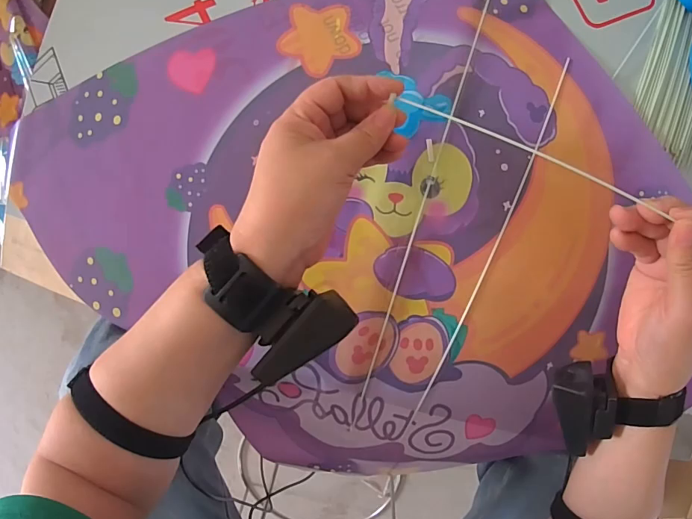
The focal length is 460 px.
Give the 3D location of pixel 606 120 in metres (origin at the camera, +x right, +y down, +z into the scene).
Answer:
(0.213, -0.118, 0.322)

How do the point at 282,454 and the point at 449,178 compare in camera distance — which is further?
the point at 282,454

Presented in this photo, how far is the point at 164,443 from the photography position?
0.27 metres

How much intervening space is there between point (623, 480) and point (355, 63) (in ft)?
1.21

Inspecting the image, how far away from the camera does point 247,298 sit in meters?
0.25

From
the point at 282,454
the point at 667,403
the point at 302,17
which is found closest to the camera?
the point at 667,403

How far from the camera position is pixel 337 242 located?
0.36 meters

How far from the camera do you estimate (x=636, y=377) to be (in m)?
0.25

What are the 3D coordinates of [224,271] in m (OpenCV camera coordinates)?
(-0.067, 0.006, 0.248)

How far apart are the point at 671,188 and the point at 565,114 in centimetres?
11.2

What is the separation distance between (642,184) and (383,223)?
0.725 feet

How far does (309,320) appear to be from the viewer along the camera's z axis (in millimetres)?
272

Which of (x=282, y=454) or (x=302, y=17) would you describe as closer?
(x=302, y=17)

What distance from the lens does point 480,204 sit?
0.35 metres

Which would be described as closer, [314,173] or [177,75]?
[314,173]

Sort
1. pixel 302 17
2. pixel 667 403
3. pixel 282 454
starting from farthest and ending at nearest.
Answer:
pixel 282 454
pixel 302 17
pixel 667 403

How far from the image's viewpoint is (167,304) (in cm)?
25.5

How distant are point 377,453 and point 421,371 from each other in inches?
3.80

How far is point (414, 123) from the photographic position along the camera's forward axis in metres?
0.33

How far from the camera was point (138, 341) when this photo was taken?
0.818 ft

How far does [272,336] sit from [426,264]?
14.4 centimetres

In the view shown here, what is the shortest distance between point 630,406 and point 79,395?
0.36 m

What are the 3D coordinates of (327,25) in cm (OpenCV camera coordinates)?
(-1.6, -18.2, 32.4)
